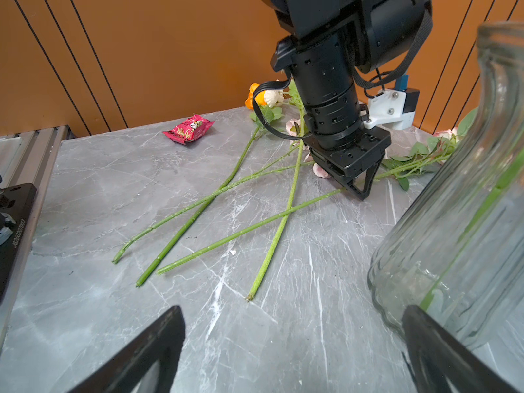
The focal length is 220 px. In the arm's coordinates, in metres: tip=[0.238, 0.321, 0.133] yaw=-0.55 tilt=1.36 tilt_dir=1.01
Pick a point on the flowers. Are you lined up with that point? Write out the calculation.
Flowers: pixel (287, 213)
Where the gripper would land if it went straight down: (284, 391)
Offset right in the picture: about 0.001 m
Offset up in the picture: about 0.167 m
Picture right, in the arm's axes = (cos(yaw), sin(yaw)) = (cos(-0.55), sin(-0.55)) = (0.853, -0.523)
Picture up, in the arm's axes = (-sin(yaw), cos(yaw)) = (0.523, 0.853)
Move = offset right * picture right + offset up * picture up = 0.001 * (0.853, -0.523) + 0.167 * (0.523, 0.853) = (0.088, 0.142) m
Goal = tip + move = (0.238, 0.321) + (0.088, 0.142) = (0.326, 0.463) m
Length of the move = sqrt(0.088^2 + 0.142^2) = 0.167 m
Lined up (within 0.02 m)? 0.167 >= 0.02, so no
